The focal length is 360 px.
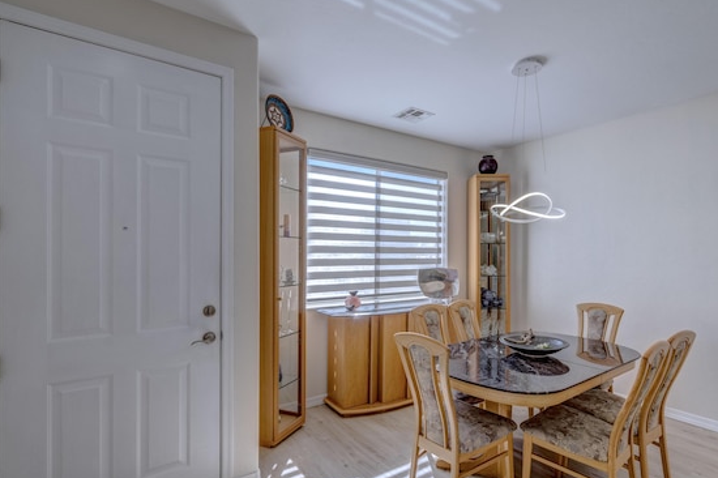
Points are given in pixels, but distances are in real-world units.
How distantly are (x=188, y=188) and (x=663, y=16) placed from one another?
2.75 metres

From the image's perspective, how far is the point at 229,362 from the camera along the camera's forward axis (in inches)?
84.3

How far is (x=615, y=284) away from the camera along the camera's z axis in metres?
3.40

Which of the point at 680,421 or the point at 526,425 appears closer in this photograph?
the point at 526,425

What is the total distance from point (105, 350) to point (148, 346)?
7.1 inches

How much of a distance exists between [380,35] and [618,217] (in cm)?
285

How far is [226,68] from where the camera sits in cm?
220

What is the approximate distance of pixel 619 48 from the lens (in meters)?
2.25

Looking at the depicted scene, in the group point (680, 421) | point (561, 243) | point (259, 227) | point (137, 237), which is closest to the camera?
point (137, 237)

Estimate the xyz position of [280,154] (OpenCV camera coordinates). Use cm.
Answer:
(-58, -62, 273)

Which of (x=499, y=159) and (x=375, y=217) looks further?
(x=499, y=159)

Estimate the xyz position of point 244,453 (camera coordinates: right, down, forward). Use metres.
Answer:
(-0.68, 1.29, 2.17)

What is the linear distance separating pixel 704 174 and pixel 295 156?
3371mm

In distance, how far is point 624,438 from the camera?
1747 mm

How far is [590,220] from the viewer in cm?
361

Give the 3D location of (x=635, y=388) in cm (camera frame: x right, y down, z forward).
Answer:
(129, 70, 162)

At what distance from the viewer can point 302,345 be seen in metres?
2.98

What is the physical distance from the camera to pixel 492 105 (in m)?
3.16

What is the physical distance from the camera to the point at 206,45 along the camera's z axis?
7.06ft

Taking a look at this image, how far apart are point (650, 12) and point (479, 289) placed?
291cm

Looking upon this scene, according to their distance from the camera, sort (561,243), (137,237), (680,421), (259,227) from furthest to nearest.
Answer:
(561,243) → (680,421) → (259,227) → (137,237)

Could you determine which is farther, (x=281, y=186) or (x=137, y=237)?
(x=281, y=186)

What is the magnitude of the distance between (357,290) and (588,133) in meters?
2.86
